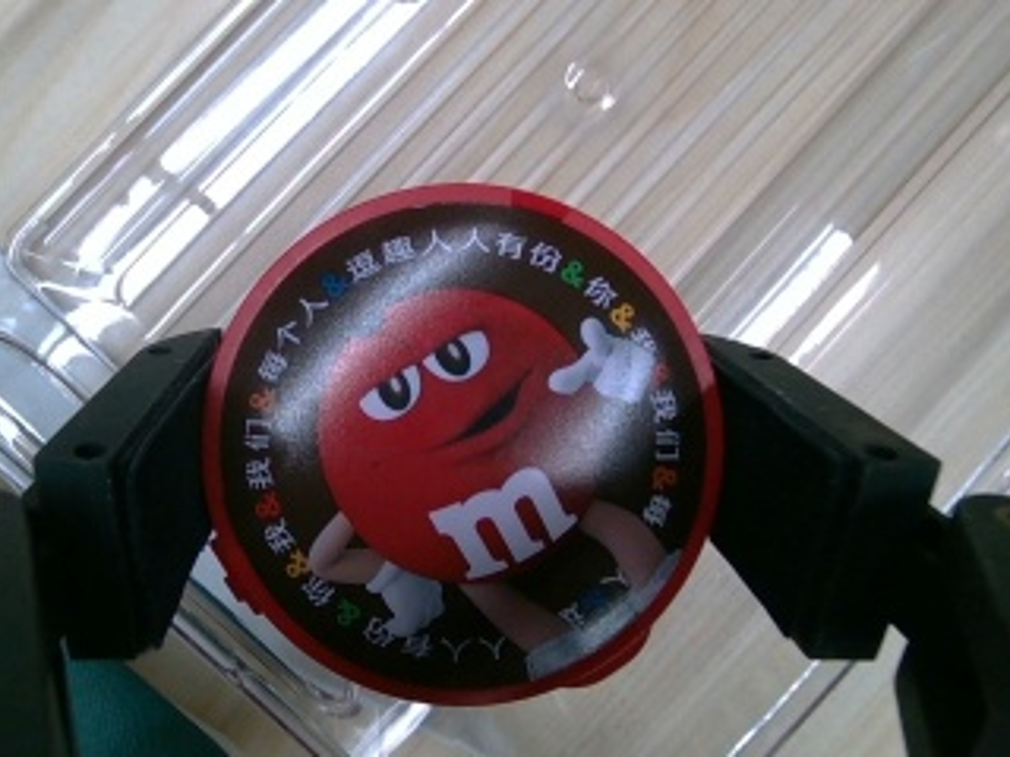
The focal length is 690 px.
- the round red candy tin est. width: 6.1 centimetres.
